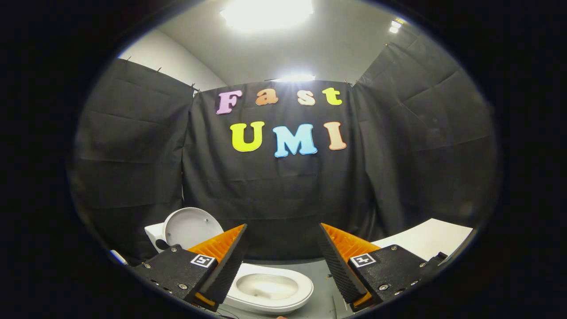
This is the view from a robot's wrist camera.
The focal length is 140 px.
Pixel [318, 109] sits 1244 millimetres from the camera.
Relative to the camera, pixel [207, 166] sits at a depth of 1176 millimetres.
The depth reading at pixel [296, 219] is 1146 millimetres.
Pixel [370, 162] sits 1056 millimetres from the camera.
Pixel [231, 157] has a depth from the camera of 1198 millimetres.
